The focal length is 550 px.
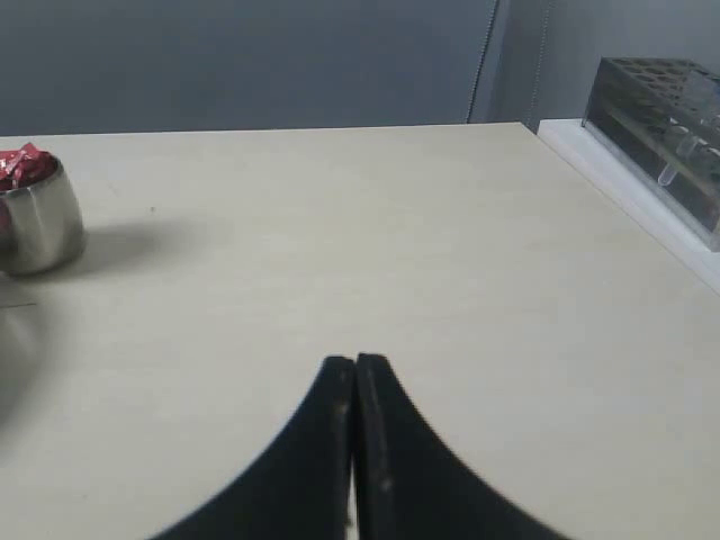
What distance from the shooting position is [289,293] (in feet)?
1.377

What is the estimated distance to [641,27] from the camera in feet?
2.369

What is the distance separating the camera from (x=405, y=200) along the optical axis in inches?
21.29

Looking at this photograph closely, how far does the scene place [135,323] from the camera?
15.18 inches

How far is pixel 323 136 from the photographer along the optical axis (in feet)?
2.161

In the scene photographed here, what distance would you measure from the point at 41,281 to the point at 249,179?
21.4cm

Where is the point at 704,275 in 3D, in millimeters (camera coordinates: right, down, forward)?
(286, 24, 462)

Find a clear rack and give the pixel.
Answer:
(665, 125)

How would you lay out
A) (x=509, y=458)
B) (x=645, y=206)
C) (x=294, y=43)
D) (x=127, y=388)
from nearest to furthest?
(x=509, y=458), (x=127, y=388), (x=645, y=206), (x=294, y=43)

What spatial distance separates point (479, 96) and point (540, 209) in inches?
19.17

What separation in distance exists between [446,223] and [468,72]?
51.6 centimetres

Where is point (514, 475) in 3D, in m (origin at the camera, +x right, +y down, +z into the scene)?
(0.085, 0.124, 0.303)

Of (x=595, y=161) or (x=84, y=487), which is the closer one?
(x=84, y=487)

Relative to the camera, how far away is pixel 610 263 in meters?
0.470

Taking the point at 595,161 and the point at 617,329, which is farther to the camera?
the point at 595,161

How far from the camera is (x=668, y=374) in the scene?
37.0 cm

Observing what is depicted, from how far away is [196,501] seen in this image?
284 millimetres

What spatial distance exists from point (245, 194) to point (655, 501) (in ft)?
1.330
